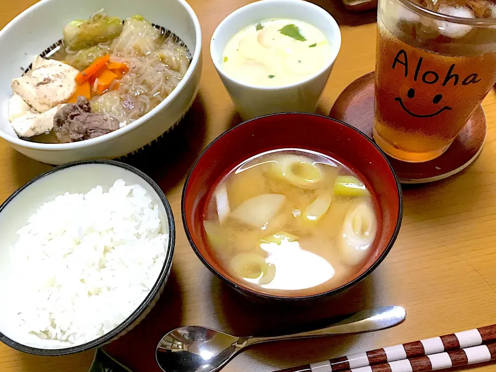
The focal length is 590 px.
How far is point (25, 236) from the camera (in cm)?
32.8
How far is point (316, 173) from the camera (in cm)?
32.7
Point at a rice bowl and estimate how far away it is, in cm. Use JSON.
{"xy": [73, 259], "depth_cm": 31.7}
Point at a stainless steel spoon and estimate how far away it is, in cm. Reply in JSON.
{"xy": [224, 346], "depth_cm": 29.8}
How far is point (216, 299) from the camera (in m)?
0.317
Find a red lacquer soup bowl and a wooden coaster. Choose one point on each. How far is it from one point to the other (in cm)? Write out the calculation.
Red lacquer soup bowl: at (304, 140), depth ≈ 33.1 cm
Wooden coaster: at (405, 171), depth ≈ 33.6 cm
Difference across the image ≈ 6.0 cm
Depth difference = 33.6 − 33.1 = 0.5 cm
Total distance = √(difference across the image² + depth difference²) = √(6.0² + 0.5²) = 6.0 cm
